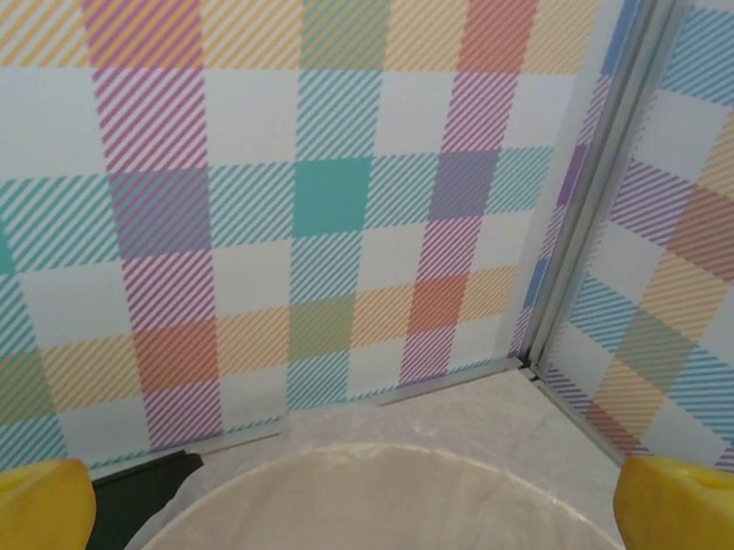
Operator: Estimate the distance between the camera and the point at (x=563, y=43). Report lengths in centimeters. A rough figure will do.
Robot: 61
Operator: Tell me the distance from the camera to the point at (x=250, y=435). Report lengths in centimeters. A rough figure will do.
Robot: 67
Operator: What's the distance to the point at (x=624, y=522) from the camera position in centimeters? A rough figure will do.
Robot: 9
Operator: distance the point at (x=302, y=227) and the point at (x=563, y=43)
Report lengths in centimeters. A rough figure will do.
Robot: 36
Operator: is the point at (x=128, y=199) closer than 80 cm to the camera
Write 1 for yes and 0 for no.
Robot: 1
